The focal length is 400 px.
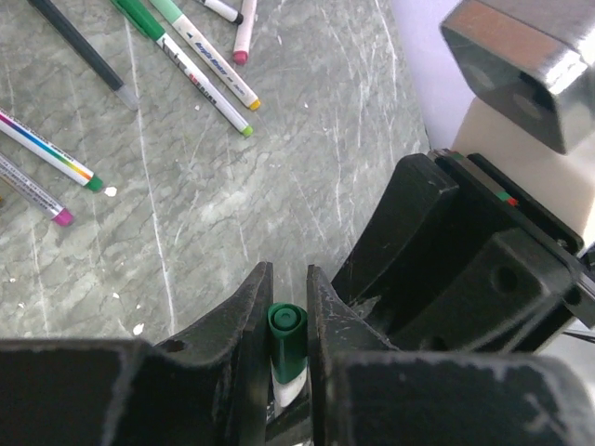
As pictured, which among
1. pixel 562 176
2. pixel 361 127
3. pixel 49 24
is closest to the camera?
pixel 562 176

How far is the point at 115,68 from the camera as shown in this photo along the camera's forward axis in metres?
0.274

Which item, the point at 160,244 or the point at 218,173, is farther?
the point at 218,173

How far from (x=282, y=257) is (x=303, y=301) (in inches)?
2.07

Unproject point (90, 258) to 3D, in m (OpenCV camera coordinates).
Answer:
(-0.131, 0.023, 0.256)

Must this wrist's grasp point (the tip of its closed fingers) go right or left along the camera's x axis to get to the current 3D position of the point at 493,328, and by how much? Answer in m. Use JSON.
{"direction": "right", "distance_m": 0.059}

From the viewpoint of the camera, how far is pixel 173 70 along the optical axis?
30.6cm

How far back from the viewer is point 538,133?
0.369ft

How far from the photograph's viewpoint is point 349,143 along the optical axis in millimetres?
470

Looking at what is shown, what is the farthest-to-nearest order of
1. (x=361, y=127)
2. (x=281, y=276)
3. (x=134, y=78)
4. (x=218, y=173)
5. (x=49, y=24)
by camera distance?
(x=361, y=127)
(x=281, y=276)
(x=218, y=173)
(x=134, y=78)
(x=49, y=24)

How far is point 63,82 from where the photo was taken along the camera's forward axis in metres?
0.249

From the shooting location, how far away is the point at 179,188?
1.002 ft

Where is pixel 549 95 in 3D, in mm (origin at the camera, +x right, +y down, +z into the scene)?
(58, -29, 90)

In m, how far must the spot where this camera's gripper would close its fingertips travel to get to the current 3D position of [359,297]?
0.027

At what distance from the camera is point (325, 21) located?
17.65 inches

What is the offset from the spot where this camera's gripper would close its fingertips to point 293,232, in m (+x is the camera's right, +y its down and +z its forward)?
(-0.002, -0.009, 0.244)

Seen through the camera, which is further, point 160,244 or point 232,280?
point 232,280

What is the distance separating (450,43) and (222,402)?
105mm

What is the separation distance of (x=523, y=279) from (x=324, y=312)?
5.7 centimetres

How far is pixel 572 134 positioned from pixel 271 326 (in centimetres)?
9.6

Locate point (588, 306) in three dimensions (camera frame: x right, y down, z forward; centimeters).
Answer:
(8.4, 2.4, 11.2)

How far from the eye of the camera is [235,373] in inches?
2.53

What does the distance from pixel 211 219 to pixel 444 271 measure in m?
0.217

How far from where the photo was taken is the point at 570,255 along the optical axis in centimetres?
11.1

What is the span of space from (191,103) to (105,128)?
0.239 ft

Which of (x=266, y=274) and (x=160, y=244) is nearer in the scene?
(x=266, y=274)

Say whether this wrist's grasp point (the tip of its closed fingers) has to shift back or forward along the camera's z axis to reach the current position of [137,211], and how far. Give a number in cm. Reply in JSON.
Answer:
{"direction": "forward", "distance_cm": 13.0}
